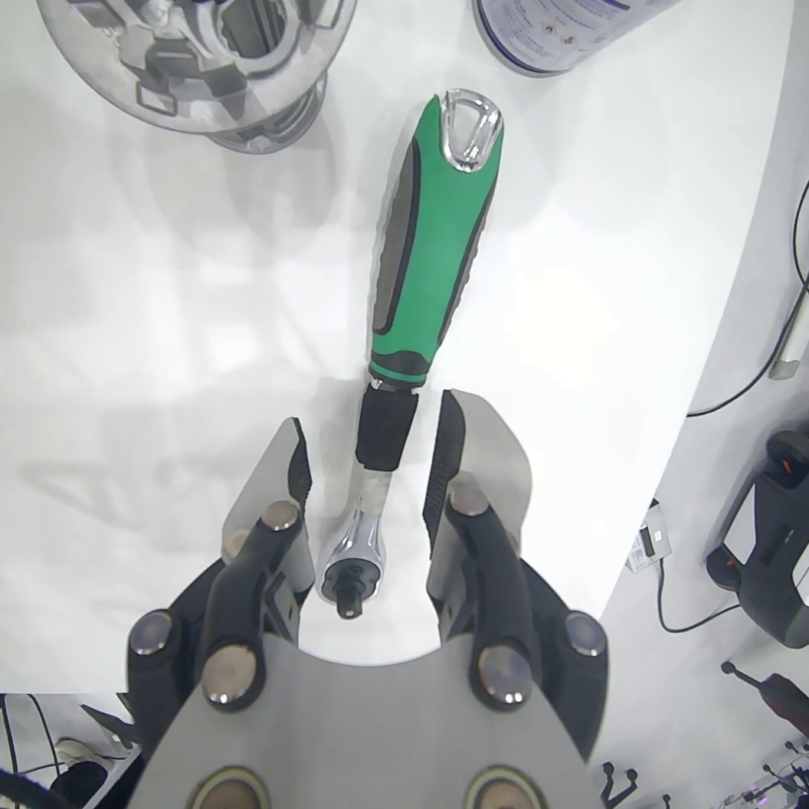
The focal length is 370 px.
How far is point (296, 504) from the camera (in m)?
0.092
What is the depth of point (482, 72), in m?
0.111
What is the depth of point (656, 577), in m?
1.162
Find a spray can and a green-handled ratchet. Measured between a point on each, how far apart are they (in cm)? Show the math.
Spray can: pixel (541, 37), depth ≈ 9.1 cm
Green-handled ratchet: pixel (439, 206), depth ≈ 10.8 cm
Gap in the image plane ≈ 4.9 cm
Depth gap = 10.8 - 9.1 = 1.7 cm
Distance = sqrt(gap in the image plane^2 + depth gap^2) = sqrt(4.9^2 + 1.7^2) = 5.2 cm
